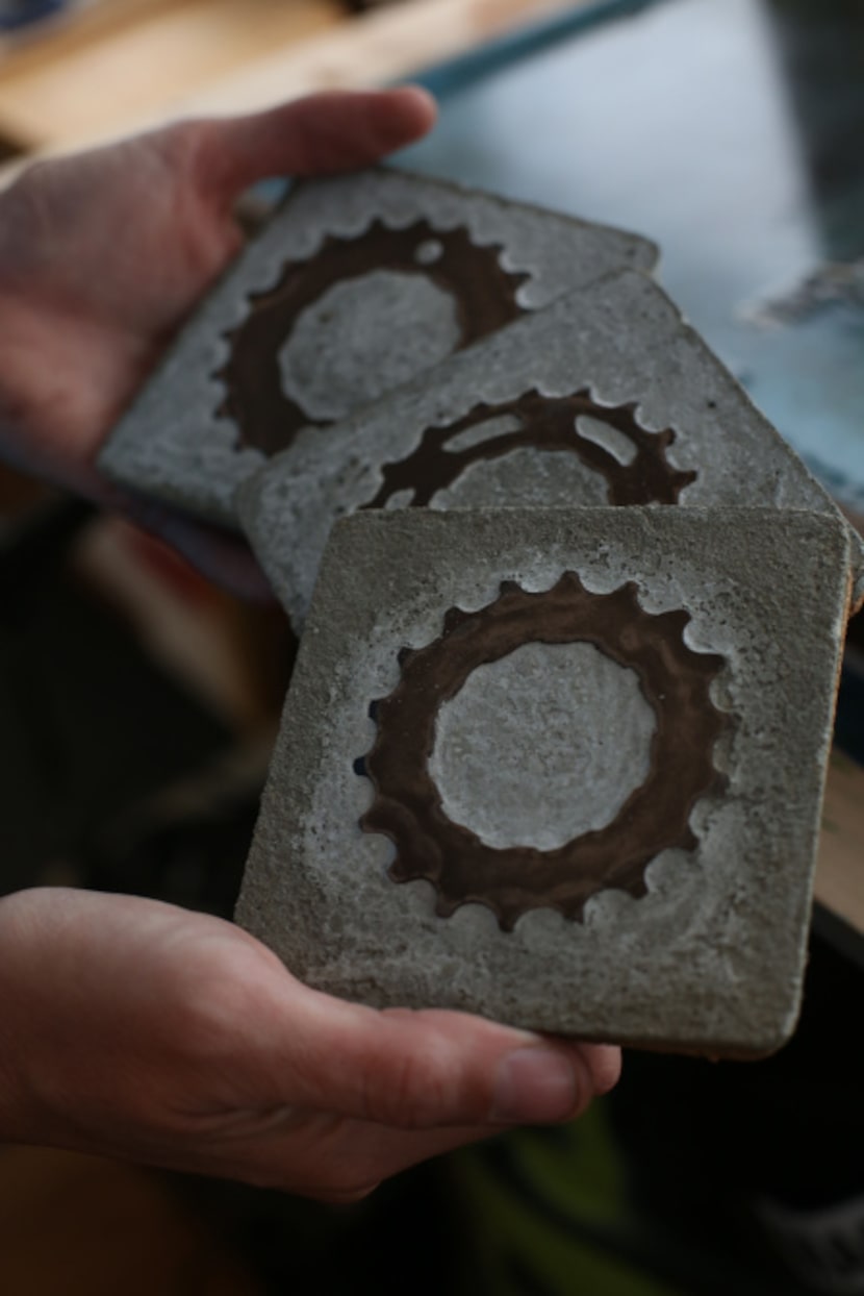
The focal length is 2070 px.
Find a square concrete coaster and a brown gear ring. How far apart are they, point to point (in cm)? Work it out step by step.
Square concrete coaster: pixel (558, 768), depth: about 40.2 cm
Brown gear ring: pixel (583, 851), depth: about 39.3 cm
Gap across the image: about 1.6 cm
Depth gap = 40.2 - 39.3 = 0.9 cm
Distance = sqrt(gap across the image^2 + depth gap^2) = sqrt(1.6^2 + 0.9^2) = 1.8 cm
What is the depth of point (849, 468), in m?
0.48
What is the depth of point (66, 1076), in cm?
40.5
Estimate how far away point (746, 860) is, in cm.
38.4
